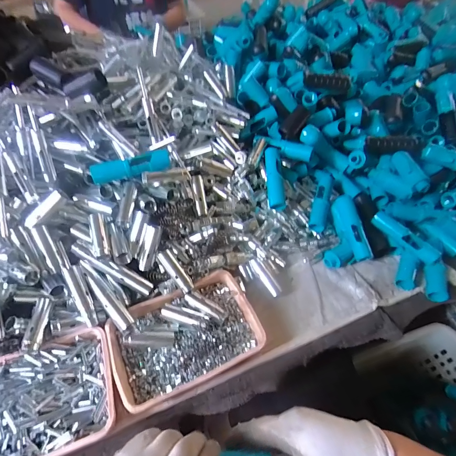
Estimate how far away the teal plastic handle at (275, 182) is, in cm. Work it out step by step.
Edge pixels: (271, 147), (277, 209)
Actual size ~ 11.7 cm
Size in the image = sqrt((277 - 271)**2 + (209 - 147)**2) = 62 px
Focal length ~ 300 px
Distance = focal length * actual size / size in the image = 300 * 11.7 / 62 = 56.6 cm
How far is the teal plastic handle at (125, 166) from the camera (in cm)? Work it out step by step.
Edge pixels: (90, 177), (170, 158)
Actual size ~ 12.8 cm
Size in the image = sqrt((170 - 90)**2 + (177 - 158)**2) = 82 px
Distance = focal length * actual size / size in the image = 300 * 12.8 / 82 = 46.8 cm
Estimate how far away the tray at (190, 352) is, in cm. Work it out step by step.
Edge pixels: (112, 373), (252, 307)
Actual size ~ 22.4 cm
Size in the image = sqrt((252 - 112)**2 + (373 - 307)**2) = 155 px
Distance = focal length * actual size / size in the image = 300 * 22.4 / 155 = 43.4 cm
